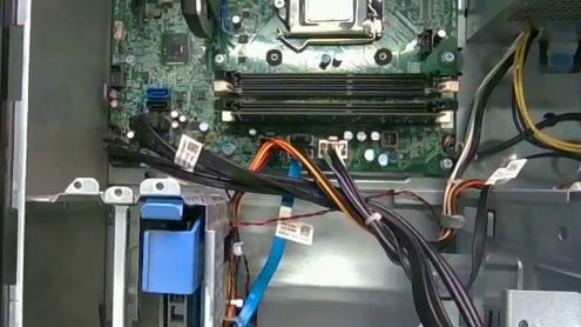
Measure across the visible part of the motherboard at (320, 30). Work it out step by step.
Physical span ≈ 24.6 cm
Opposite edges: (114, 23), (457, 36)
Span in the image = √((457 - 114)² + (36 - 23)²) = 343 px
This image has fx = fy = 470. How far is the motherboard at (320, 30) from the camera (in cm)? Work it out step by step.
Depth = focal length × physical span / span in the image = 470 × 24.6 / 343 = 33.7 cm
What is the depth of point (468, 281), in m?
0.260
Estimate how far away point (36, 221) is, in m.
0.243
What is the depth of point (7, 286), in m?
0.194
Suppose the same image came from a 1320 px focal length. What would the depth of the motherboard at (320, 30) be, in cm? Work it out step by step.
Depth = focal length × physical span / span in the image = 1320 × 24.6 / 343 = 94.7 cm
